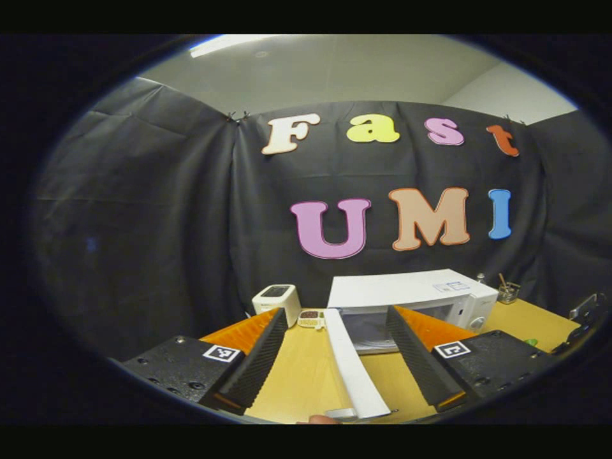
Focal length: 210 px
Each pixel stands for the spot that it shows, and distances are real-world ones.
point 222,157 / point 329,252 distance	0.647 metres.
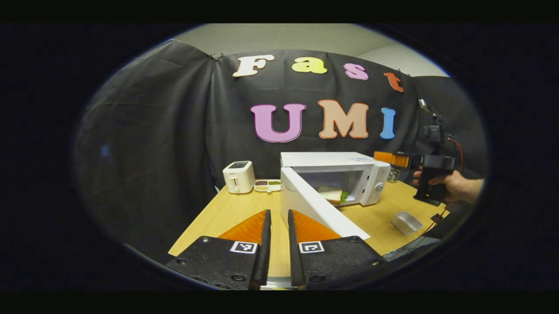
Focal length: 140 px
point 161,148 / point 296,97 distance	0.789 metres.
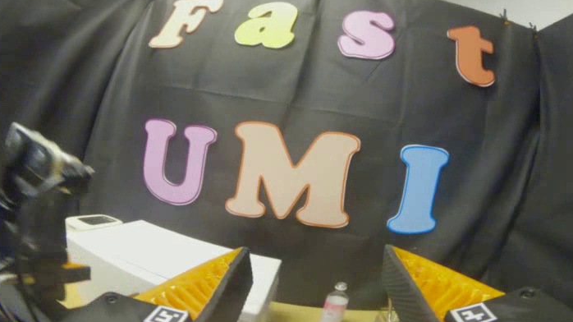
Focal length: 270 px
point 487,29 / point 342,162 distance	0.807 metres.
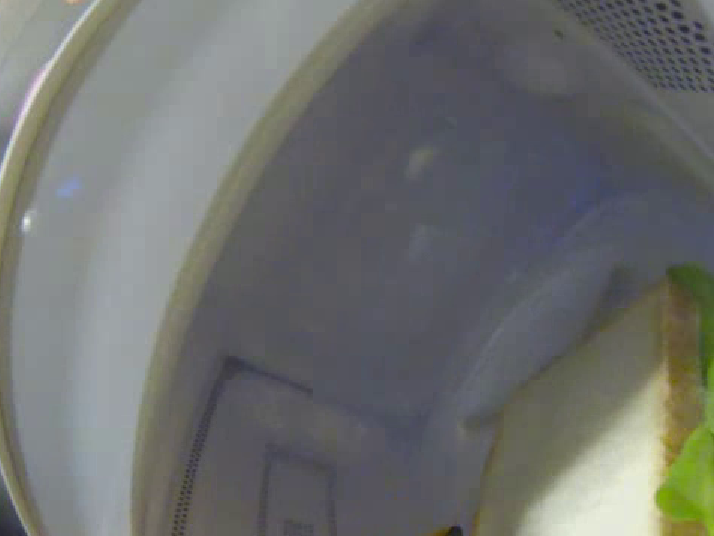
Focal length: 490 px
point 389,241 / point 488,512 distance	0.175 metres.
